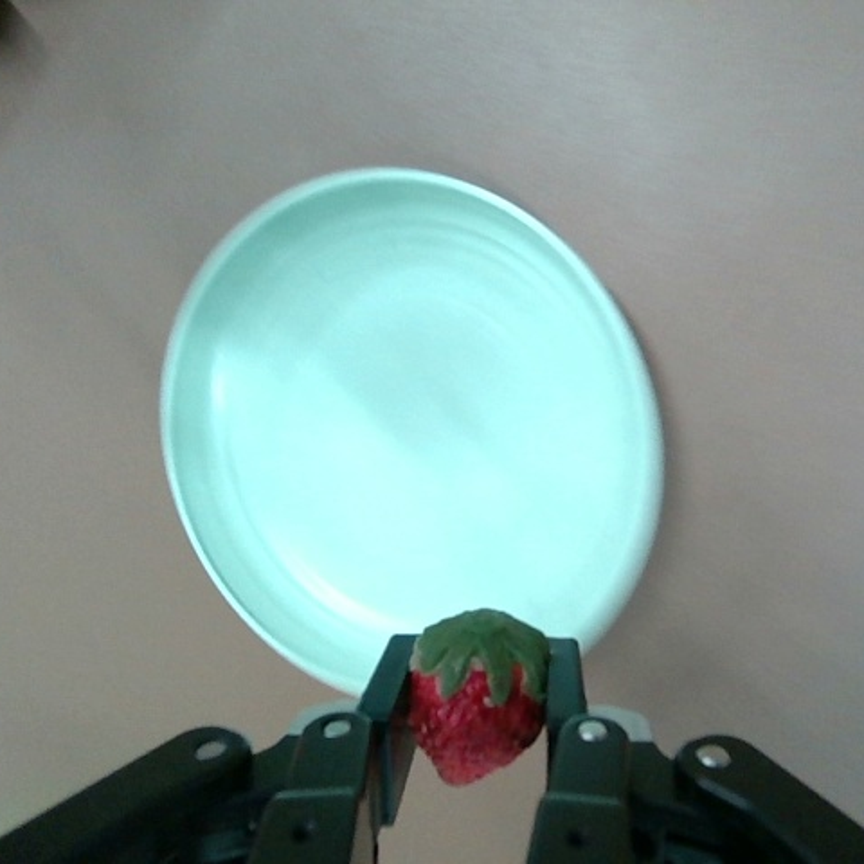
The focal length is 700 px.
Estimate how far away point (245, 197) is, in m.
0.286
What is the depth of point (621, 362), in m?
0.234
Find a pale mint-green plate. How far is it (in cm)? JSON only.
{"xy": [409, 423], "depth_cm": 27.6}
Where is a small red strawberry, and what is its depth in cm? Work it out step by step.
Location: (477, 661)
Endpoints: (475, 779), (481, 610)
Apparent size = √((481 - 475)² + (779 - 610)²) = 169 px
Actual size ≈ 3.3 cm
Depth = focal length × actual size / apparent size = 700 × 3.3 / 169 = 13.7 cm
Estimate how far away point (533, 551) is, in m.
0.266
